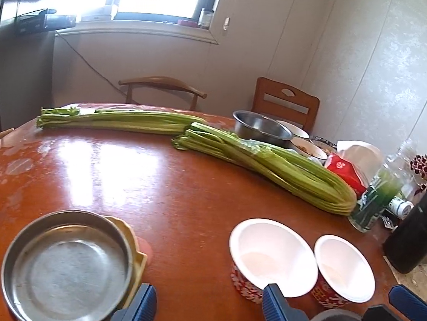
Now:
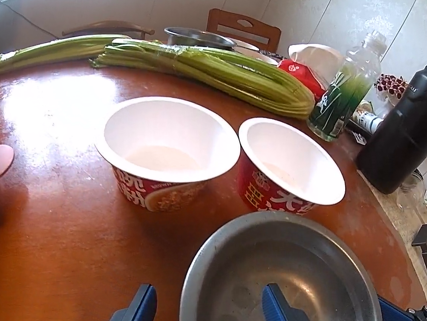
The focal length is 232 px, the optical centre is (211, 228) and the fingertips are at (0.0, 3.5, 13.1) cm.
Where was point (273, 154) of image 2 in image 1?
[328, 258]
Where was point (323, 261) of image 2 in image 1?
out of view
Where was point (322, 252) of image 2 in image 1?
out of view
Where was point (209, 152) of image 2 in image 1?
[291, 264]
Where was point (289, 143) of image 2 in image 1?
[340, 251]
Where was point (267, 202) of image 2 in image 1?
[327, 299]
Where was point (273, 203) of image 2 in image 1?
[330, 300]
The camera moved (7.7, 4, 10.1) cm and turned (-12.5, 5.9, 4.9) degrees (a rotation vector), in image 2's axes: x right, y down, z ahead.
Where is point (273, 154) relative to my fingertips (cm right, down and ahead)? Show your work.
In image 1: (328, 258)
Lens distortion: too large to triangulate
Depth by eye ≈ 23.5 cm
Right of the camera ≈ 6.6 cm
Down from the camera ≈ -8.0 cm
From the fingertips = (right, down, depth) - fingertips = (6.6, -8.0, 23.5) - (0.0, 3.5, 13.1) = (6.6, -11.5, 10.4) cm
Between the fingers? no
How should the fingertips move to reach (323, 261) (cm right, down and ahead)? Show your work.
In image 1: out of view, so can't triangulate
Depth by eye ≈ 15.3 cm
Right of the camera ≈ 8.1 cm
Down from the camera ≈ 2.4 cm
From the fingertips = (right, down, depth) - fingertips = (8.1, 2.4, 15.3) - (0.0, 3.5, 13.1) = (8.1, -1.1, 2.2) cm
Between the fingers? no
